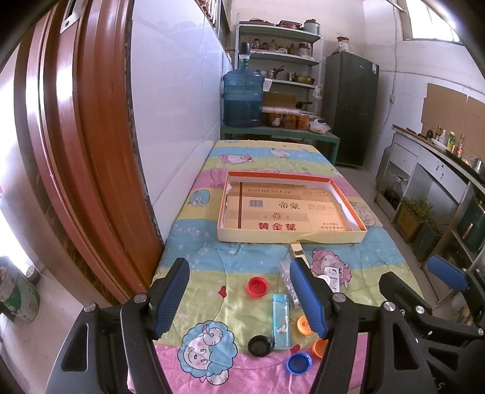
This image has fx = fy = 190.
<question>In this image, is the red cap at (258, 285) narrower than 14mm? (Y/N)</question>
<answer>N</answer>
